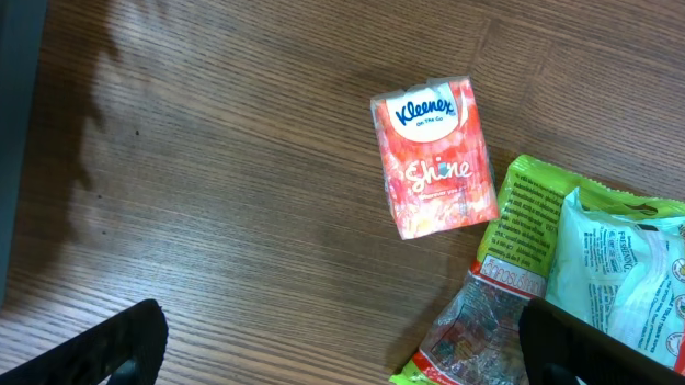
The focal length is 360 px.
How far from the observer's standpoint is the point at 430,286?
228 millimetres

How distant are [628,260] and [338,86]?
0.176 m

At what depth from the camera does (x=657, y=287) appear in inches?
7.09

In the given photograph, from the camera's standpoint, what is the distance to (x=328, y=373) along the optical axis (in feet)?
0.794

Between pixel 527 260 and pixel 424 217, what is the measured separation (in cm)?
7.1

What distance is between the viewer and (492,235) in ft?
0.670

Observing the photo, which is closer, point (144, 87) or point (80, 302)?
point (144, 87)

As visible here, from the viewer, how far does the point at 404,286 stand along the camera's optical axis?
228mm

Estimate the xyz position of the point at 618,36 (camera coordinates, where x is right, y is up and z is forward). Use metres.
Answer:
(0.155, 0.087, 0.196)

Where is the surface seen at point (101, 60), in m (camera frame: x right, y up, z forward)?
(-0.132, 0.072, 0.194)

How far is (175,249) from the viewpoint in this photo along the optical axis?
0.219 metres

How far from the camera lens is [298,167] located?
209 millimetres

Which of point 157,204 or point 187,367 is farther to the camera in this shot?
point 187,367

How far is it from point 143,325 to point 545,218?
7.89 inches

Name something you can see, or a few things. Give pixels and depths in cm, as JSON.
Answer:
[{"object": "Kleenex pack", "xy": [434, 155], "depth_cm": 17.5}]

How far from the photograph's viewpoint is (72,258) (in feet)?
0.721

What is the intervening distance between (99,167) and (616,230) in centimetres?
28.7

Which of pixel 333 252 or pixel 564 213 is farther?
pixel 333 252
